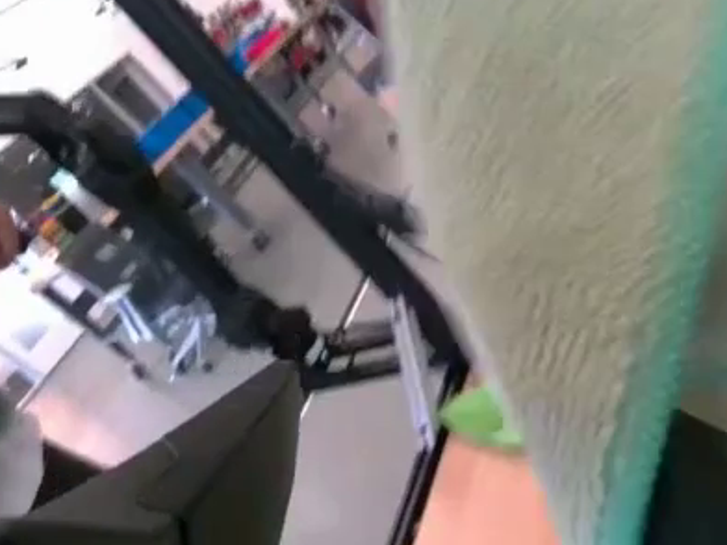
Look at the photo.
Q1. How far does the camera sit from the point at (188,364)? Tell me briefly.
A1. Somewhere near 3824 mm.

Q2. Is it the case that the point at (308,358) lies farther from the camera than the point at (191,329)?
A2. No

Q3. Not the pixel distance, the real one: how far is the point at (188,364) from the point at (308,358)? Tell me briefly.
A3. About 3218 mm.

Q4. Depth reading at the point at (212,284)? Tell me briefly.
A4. About 740 mm from the camera.

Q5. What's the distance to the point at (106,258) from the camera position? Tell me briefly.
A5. Its depth is about 3687 mm.

